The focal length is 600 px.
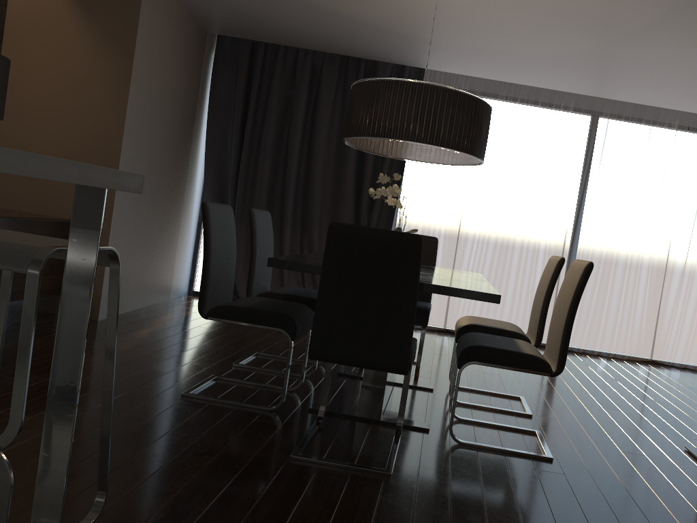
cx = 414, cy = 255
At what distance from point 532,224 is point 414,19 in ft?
8.53

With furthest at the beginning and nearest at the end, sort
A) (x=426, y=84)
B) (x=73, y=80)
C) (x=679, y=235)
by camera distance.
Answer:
(x=679, y=235)
(x=73, y=80)
(x=426, y=84)

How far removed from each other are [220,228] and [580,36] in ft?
9.17

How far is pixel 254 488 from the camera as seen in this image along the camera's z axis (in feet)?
6.86

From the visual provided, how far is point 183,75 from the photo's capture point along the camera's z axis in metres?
5.12

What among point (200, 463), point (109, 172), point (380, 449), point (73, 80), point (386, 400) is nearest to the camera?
point (109, 172)

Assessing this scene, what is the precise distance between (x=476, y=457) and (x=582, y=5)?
272cm

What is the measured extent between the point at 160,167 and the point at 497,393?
3.27 m

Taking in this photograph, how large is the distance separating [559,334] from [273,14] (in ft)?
11.3

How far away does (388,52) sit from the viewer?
527 centimetres

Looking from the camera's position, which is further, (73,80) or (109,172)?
(73,80)

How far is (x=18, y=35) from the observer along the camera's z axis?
167 inches

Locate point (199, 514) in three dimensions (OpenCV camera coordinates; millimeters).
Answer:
(-669, 805, 1863)

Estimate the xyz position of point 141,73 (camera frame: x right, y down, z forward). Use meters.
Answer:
(-1.98, -1.32, 4.36)

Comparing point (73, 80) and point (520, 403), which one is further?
point (73, 80)

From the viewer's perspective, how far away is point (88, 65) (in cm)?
423

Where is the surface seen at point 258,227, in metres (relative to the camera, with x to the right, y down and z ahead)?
(-0.96, -0.17, 3.67)

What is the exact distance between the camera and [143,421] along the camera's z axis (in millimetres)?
2539

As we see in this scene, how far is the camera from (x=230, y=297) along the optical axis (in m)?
3.27

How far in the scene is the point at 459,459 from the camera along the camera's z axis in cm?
268

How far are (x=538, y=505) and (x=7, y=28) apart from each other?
15.3ft

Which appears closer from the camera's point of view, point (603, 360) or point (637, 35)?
point (637, 35)

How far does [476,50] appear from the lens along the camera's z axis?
482cm
